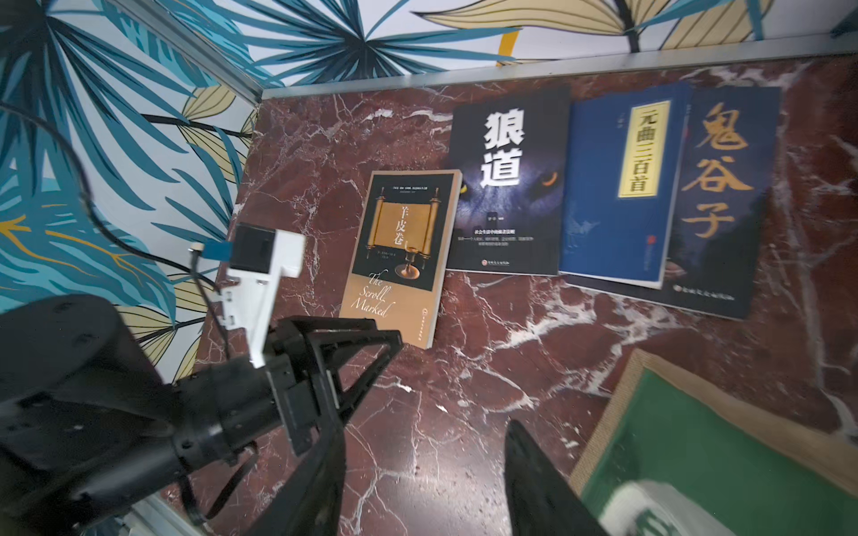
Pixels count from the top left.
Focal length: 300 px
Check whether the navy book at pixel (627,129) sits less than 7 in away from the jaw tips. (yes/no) No
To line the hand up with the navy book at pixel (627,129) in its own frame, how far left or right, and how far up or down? Right: 8.2 in; up: 2.6 in
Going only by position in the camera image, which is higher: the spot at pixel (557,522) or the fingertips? The fingertips
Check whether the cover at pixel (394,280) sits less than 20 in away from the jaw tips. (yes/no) Yes
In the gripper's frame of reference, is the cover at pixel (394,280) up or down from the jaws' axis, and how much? Down: 4.3 in
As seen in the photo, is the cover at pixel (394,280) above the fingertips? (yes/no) Yes
